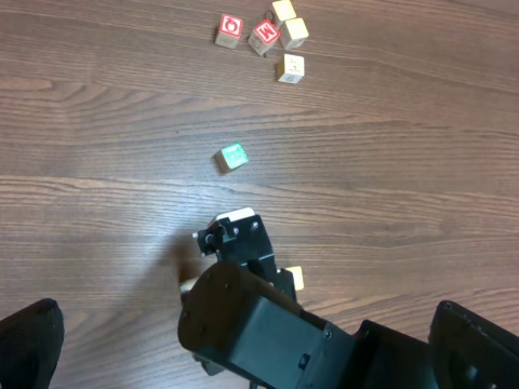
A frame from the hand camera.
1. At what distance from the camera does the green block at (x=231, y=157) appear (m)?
From where the picture was taken, the green block at (x=231, y=157) is about 0.461 m away.
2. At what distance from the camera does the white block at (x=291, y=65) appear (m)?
From where the picture was taken, the white block at (x=291, y=65) is about 0.507 m away.
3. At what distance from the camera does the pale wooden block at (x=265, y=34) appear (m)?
From where the picture was taken, the pale wooden block at (x=265, y=34) is about 0.501 m away.
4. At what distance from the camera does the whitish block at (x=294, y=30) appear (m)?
From where the picture was taken, the whitish block at (x=294, y=30) is about 0.516 m away.
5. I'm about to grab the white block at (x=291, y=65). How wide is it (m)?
For the white block at (x=291, y=65), the width is 0.039 m.
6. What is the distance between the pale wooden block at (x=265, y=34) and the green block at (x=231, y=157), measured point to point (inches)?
Between the pale wooden block at (x=265, y=34) and the green block at (x=231, y=157), the distance is 7.5 in.
